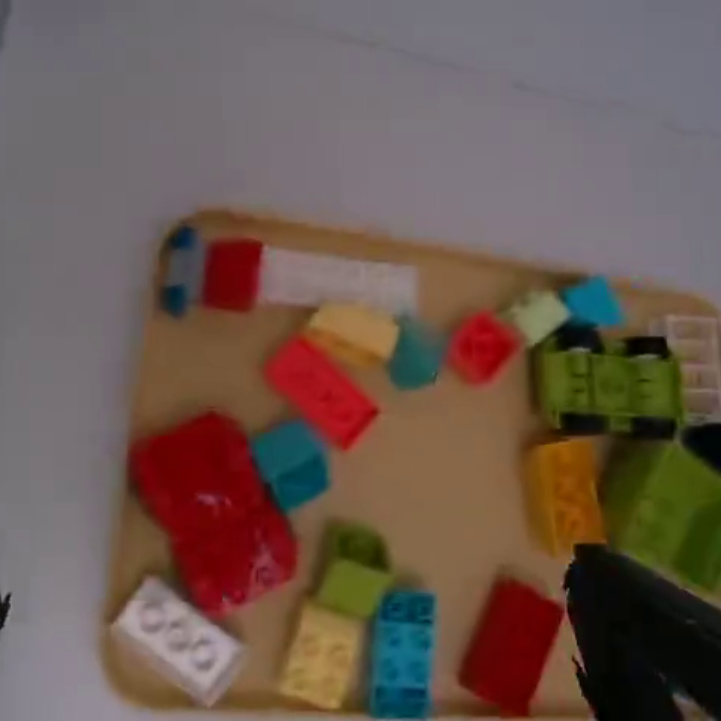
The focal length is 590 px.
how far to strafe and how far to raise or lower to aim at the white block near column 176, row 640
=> left 2.1 inches, then down 7.0 inches
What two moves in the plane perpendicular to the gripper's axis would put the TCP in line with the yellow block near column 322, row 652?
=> right 0.8 inches, then down 7.5 inches
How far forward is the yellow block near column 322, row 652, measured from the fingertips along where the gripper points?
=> around 5.2 inches
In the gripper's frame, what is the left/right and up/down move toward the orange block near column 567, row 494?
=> right 6.4 inches, then down 5.6 inches
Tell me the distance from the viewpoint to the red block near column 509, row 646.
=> around 12.3 inches
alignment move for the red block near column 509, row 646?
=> right 4.8 inches, then down 7.9 inches
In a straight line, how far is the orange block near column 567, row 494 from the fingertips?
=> around 11.6 inches
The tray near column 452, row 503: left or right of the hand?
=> right
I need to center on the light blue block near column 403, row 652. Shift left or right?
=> right
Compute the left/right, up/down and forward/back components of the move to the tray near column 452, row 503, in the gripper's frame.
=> right 3.9 inches, then down 5.9 inches, then forward 8.0 inches
